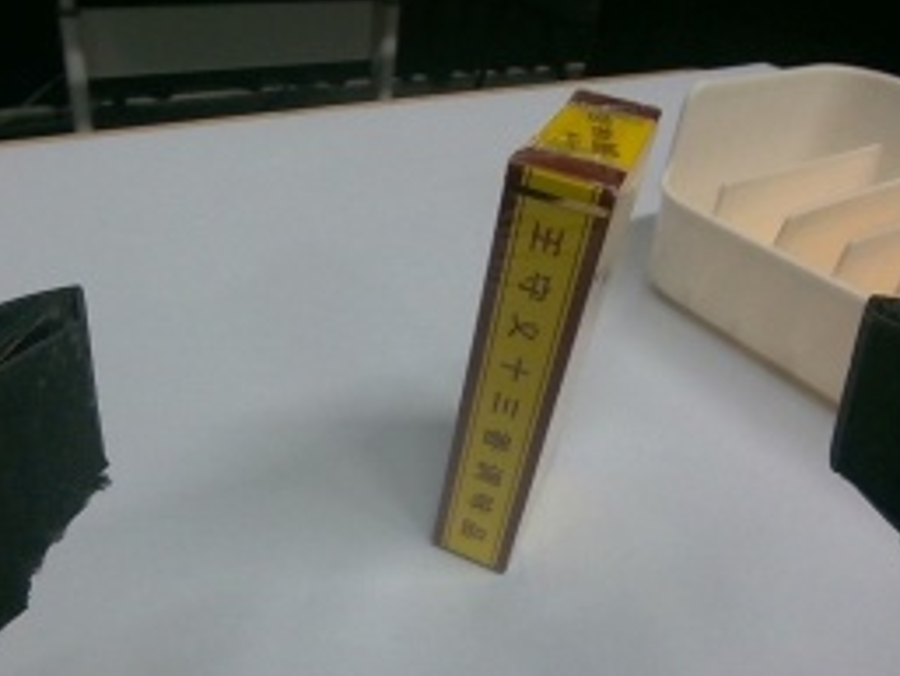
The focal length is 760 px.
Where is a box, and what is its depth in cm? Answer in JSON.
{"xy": [530, 334], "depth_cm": 17.4}
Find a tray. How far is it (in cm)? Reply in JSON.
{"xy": [779, 285], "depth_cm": 28.8}
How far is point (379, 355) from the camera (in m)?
0.299
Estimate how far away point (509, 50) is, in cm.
225.0
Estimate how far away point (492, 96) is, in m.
0.586
